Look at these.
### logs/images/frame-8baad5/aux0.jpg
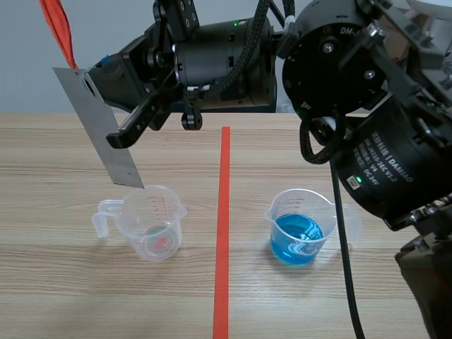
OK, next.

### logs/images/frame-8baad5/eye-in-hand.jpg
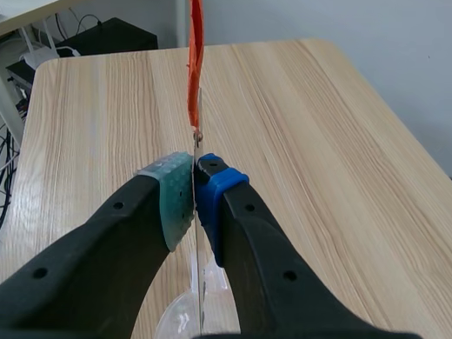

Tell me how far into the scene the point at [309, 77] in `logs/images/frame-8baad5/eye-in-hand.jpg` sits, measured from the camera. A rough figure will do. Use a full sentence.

The range from the camera to the point at [309, 77] in `logs/images/frame-8baad5/eye-in-hand.jpg` is 26 inches.

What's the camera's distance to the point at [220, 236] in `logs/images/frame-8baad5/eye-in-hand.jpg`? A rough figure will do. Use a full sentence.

The camera sees the point at [220, 236] in `logs/images/frame-8baad5/eye-in-hand.jpg` at a depth of 4 inches.

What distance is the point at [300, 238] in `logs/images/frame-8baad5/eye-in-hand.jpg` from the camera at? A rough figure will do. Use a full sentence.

Seen from the camera, the point at [300, 238] in `logs/images/frame-8baad5/eye-in-hand.jpg` lies at a depth of 17 inches.

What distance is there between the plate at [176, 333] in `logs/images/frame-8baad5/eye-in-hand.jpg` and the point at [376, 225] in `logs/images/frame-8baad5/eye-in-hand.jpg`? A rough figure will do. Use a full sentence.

As the crow flies, the plate at [176, 333] in `logs/images/frame-8baad5/eye-in-hand.jpg` to the point at [376, 225] in `logs/images/frame-8baad5/eye-in-hand.jpg` is 11 inches.

